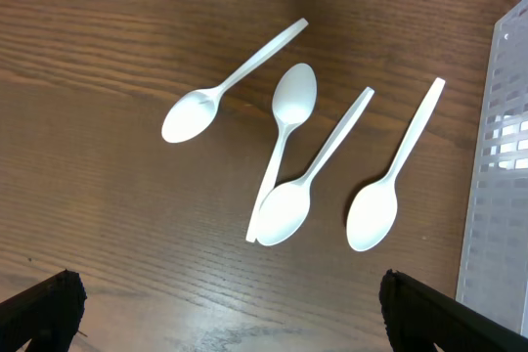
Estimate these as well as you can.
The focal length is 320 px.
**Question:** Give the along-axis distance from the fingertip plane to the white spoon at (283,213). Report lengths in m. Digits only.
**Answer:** 0.164

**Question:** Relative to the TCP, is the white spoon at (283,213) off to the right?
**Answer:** Yes.

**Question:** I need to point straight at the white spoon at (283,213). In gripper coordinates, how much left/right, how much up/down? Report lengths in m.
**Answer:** right by 0.048 / down by 0.079

